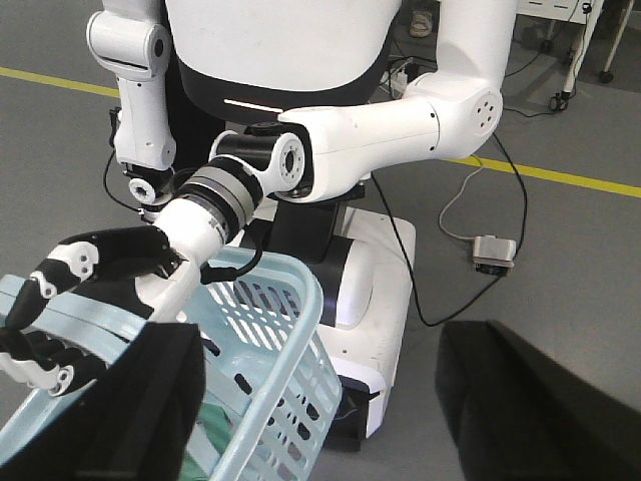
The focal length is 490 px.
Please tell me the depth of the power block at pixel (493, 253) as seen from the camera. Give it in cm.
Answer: 150 centimetres
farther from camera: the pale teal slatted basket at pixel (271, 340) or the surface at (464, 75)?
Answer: The pale teal slatted basket at pixel (271, 340)
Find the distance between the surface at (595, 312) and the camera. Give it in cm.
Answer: 142 centimetres
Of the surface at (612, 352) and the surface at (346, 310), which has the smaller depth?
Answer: The surface at (346, 310)
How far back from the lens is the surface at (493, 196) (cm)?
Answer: 175 centimetres
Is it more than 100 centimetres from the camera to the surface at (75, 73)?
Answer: Yes
